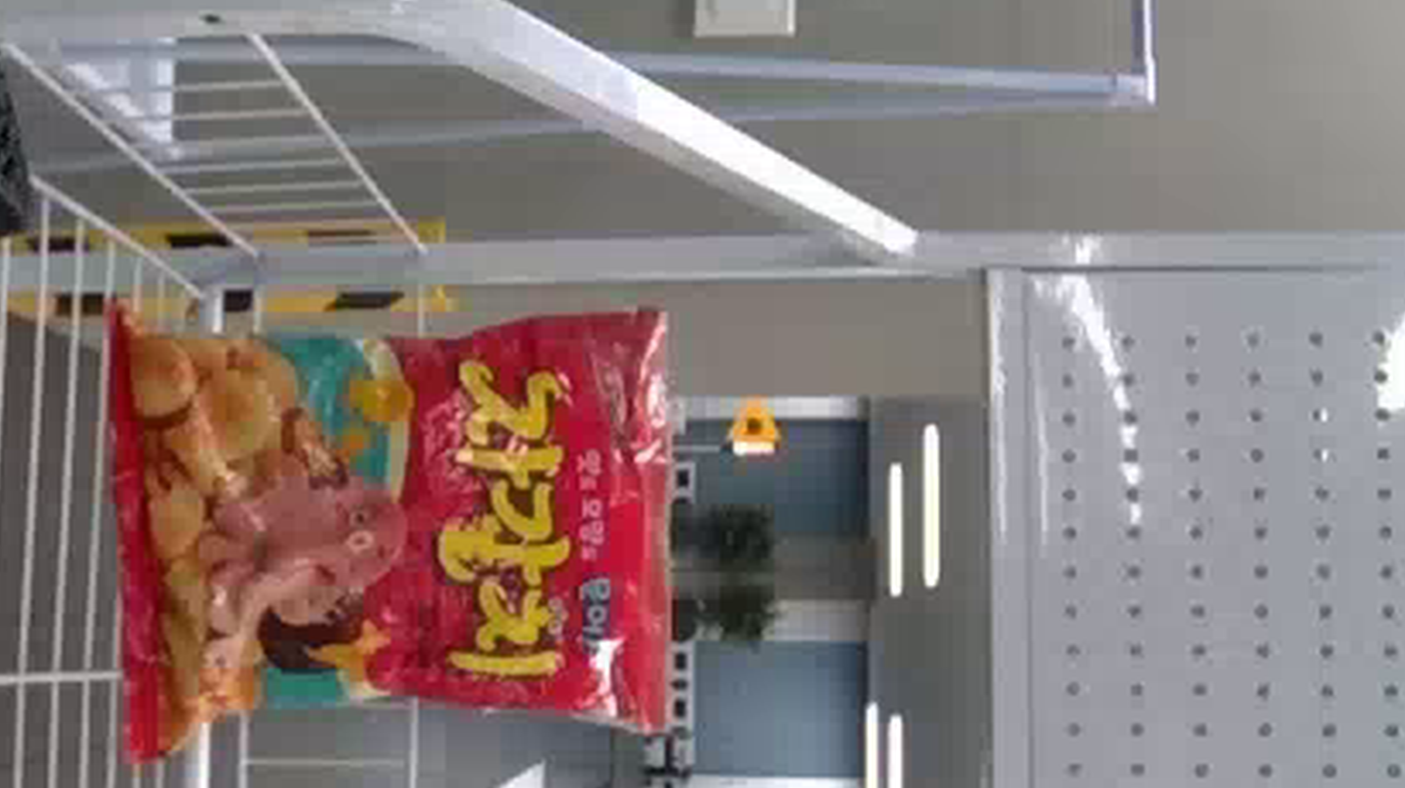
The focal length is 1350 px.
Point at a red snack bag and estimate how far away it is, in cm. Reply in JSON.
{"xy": [354, 515], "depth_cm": 51.1}
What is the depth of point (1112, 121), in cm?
154.0
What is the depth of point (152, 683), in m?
0.526
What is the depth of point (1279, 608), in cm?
54.5
